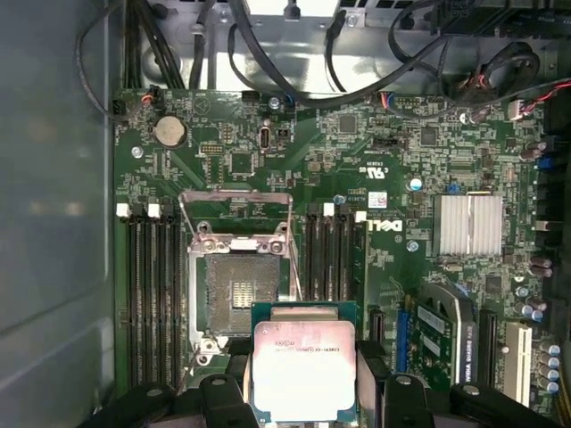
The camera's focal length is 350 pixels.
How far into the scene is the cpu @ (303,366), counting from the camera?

approximately 14.3 cm

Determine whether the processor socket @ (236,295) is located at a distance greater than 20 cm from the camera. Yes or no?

yes

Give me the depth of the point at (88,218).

approximately 21.9 cm

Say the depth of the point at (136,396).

approximately 9.9 cm

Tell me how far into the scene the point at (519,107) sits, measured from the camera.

approximately 24.5 cm

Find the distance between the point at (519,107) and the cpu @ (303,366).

approximately 23.3 cm

